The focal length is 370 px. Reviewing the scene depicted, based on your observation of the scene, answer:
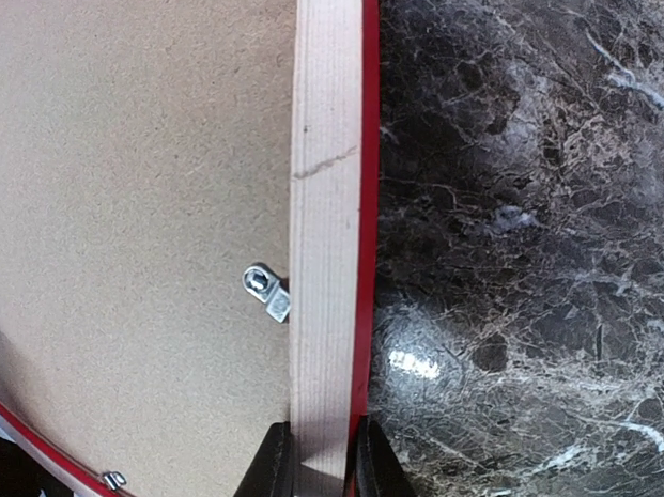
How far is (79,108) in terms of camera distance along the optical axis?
0.396 feet

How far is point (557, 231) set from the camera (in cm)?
11.9

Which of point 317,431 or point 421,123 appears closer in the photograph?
point 317,431

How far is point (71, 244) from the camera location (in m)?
0.133

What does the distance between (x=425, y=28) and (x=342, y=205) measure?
8.8 cm

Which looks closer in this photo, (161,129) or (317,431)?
(317,431)

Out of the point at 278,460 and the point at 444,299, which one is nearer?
the point at 278,460

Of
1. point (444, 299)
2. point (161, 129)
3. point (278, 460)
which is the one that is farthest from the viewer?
point (444, 299)

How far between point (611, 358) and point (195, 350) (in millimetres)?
169

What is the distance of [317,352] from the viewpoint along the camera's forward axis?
0.258ft

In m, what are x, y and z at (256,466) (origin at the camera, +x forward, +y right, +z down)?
(0.069, -0.016, 0.048)

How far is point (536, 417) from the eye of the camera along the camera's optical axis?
0.443ft

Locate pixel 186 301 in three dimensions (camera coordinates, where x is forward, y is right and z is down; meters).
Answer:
(0.118, -0.050, 0.018)

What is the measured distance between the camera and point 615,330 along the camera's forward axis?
0.119 metres

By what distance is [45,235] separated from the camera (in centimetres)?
13.8

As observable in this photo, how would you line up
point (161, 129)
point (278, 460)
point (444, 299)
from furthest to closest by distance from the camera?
point (444, 299), point (161, 129), point (278, 460)

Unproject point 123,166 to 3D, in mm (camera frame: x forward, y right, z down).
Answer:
(118, -76, -30)

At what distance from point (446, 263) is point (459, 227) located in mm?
14

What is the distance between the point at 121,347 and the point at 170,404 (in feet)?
0.104

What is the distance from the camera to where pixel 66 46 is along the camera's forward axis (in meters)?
0.121

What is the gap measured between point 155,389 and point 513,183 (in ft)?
0.522

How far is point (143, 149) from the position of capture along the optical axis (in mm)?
114

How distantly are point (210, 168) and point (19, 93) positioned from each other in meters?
0.143
